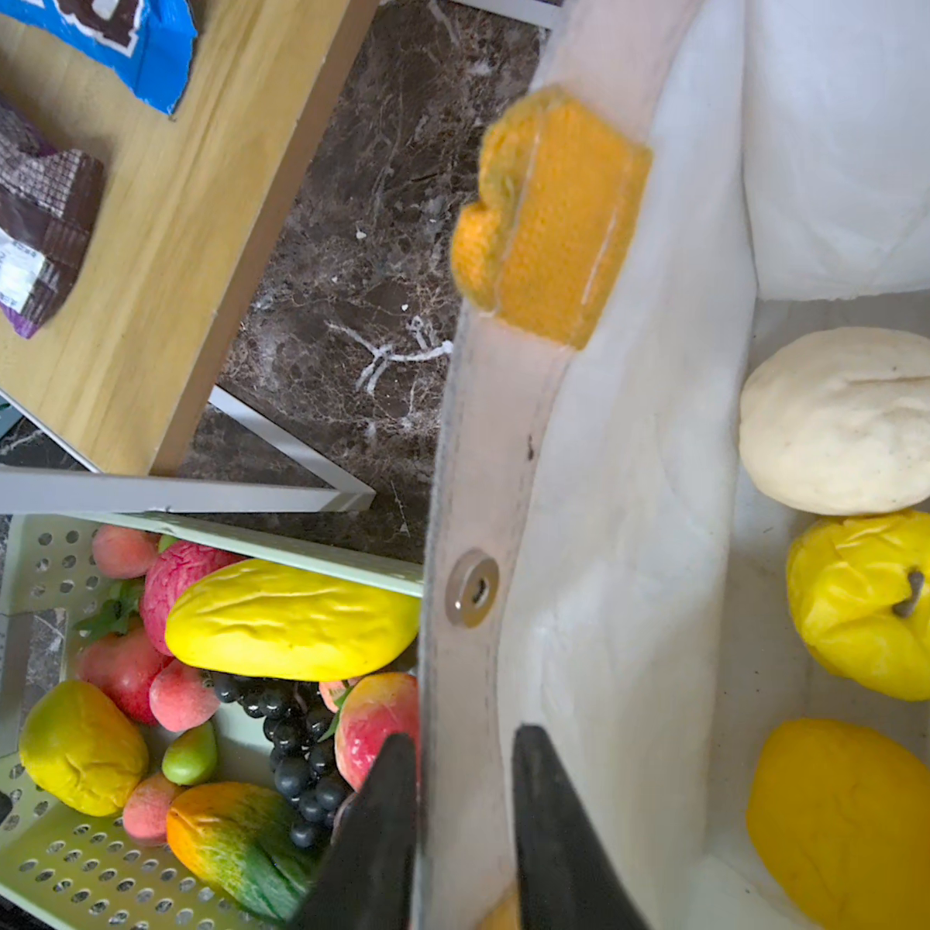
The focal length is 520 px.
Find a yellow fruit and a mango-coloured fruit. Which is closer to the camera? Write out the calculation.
Yellow fruit: pixel (86, 757), depth ≈ 28.8 cm
Mango-coloured fruit: pixel (266, 621), depth ≈ 24.0 cm
Compare the depths: 24.0 < 28.8
Closer to the camera: mango-coloured fruit
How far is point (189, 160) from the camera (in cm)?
16.9
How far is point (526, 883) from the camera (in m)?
0.065
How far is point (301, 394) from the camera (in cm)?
34.3
